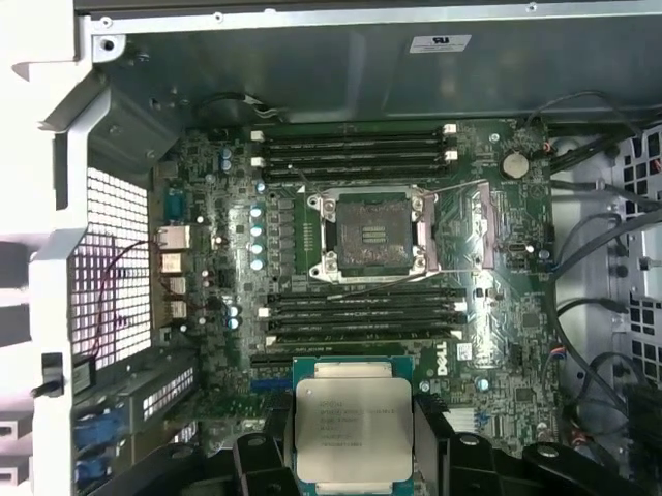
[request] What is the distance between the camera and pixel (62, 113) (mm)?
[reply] 186mm from the camera.
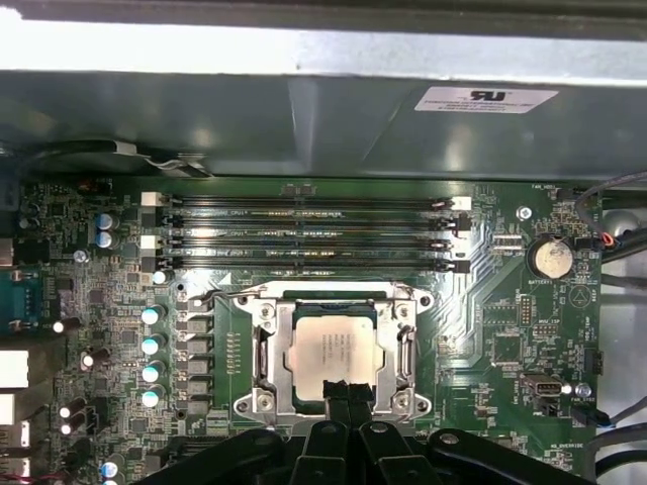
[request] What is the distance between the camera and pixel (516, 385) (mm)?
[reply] 215mm from the camera.
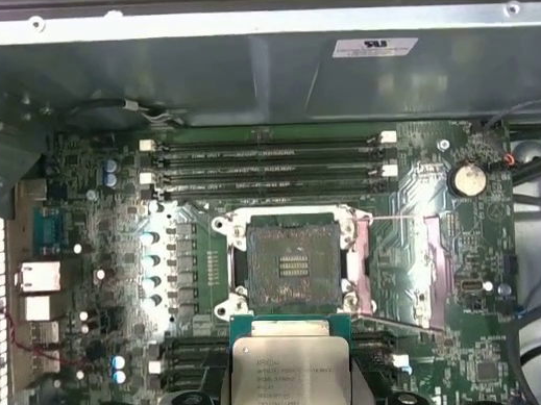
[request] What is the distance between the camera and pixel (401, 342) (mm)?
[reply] 255mm from the camera.
